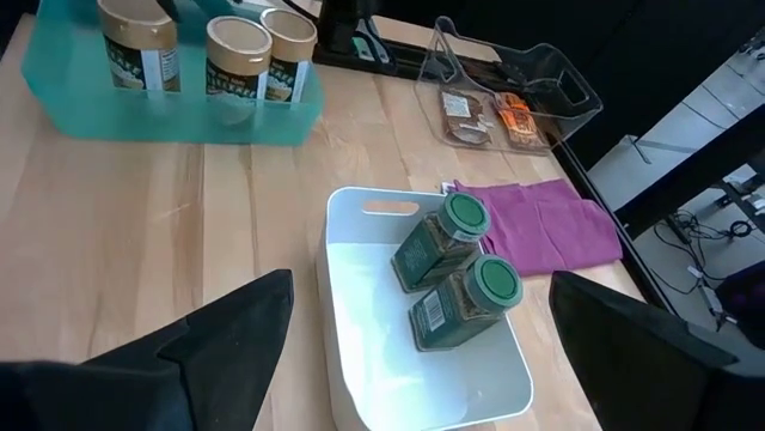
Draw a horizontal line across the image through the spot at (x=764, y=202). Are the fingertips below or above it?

below

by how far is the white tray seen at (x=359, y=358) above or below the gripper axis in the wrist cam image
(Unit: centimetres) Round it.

17 centimetres down

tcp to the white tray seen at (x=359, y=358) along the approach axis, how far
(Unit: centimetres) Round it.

17 centimetres

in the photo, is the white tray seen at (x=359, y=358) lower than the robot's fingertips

yes

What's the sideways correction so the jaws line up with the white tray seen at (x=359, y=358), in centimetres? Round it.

3 centimetres to the left

